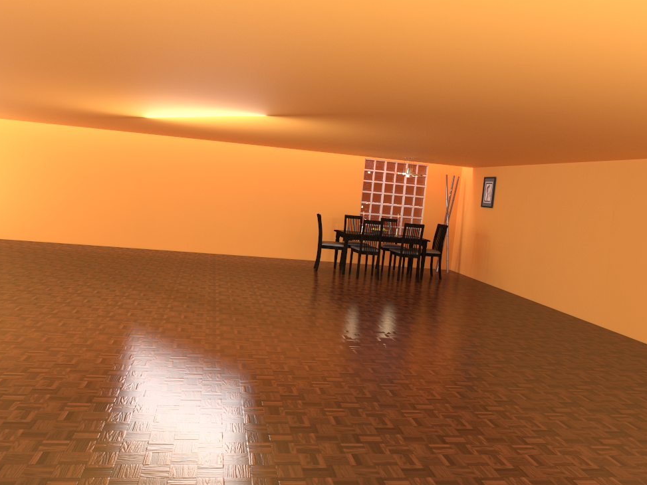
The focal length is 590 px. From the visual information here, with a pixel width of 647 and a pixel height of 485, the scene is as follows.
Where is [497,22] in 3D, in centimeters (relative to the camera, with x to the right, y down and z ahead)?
(56, -70, 189)

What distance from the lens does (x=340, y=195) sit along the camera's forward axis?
31.1ft

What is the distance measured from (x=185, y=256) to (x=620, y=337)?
18.9ft

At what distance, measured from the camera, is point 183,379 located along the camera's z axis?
333cm

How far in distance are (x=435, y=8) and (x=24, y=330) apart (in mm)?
3503

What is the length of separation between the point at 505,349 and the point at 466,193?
520 cm

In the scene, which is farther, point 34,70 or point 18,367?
point 34,70

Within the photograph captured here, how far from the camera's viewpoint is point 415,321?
5479 mm

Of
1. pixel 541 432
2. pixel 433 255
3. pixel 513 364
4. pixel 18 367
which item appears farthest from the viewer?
pixel 433 255

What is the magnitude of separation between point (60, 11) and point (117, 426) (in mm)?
1748

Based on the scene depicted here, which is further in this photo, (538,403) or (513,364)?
(513,364)

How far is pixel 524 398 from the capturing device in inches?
139

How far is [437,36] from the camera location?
210 centimetres

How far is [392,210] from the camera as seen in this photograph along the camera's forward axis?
31.8 ft

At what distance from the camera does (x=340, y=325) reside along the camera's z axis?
5.06 metres

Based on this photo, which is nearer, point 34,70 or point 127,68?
point 127,68

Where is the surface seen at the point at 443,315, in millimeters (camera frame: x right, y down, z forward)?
(1209, 732, 5928)

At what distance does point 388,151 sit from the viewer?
24.8 feet

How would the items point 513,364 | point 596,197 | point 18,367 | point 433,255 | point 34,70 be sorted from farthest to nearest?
point 433,255, point 596,197, point 513,364, point 34,70, point 18,367

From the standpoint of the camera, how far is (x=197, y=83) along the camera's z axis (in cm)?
361

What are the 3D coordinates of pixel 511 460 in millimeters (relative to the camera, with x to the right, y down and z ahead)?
(850, 984, 2665)

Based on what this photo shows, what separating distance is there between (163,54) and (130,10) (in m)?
0.73

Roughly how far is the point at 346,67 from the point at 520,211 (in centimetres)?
569
